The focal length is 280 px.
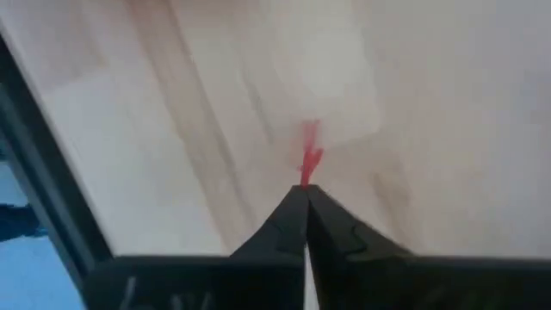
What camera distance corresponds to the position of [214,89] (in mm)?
159

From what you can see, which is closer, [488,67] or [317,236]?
[317,236]

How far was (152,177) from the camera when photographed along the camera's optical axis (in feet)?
0.549

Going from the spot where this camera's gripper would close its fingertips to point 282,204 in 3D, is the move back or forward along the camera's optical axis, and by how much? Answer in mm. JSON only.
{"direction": "back", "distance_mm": 21}

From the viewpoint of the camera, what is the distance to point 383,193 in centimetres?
17.2

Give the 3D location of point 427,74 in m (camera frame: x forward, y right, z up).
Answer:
(0.161, 0.089, 0.047)

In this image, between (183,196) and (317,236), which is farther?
(183,196)

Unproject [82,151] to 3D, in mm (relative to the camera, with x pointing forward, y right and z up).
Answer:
(164, -113, 2)

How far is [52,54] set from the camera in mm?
154

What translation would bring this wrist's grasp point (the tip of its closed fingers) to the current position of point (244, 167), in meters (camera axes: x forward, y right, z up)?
(0.058, -0.028, 0.012)

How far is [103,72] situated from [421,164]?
193mm

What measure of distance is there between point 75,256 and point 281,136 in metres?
0.148

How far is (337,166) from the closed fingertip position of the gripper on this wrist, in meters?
0.066

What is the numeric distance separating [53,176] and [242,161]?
0.113 metres

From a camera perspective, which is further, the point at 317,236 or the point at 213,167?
the point at 213,167

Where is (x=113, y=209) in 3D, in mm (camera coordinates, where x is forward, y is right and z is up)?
(170, -98, -33)

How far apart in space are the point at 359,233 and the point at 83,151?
16.5 cm

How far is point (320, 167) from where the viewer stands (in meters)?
0.168

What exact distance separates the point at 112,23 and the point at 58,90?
0.049 m

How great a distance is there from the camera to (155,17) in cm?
15.2

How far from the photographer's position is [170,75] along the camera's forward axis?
0.158 m

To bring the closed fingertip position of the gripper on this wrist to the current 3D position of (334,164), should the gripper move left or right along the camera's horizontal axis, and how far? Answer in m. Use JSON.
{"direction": "right", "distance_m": 0.026}

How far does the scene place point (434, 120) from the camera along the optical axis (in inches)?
6.51

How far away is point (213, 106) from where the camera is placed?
0.528 ft

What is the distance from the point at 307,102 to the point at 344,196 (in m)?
0.061
